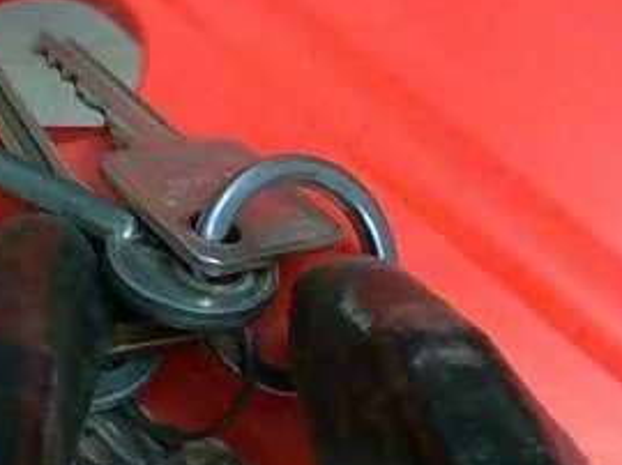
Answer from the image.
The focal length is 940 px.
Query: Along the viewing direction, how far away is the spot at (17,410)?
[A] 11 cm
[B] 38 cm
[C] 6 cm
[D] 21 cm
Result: C
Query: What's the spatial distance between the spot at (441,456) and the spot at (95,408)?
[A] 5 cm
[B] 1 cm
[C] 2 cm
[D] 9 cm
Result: A
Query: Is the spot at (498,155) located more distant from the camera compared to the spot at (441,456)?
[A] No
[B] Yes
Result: B
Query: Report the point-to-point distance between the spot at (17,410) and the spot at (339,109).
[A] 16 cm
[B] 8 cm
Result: B
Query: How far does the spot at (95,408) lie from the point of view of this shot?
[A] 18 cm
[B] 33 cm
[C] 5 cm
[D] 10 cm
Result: D
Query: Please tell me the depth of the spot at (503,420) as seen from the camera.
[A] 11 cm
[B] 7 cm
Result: B
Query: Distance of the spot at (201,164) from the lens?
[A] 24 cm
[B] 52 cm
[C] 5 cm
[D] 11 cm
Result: D
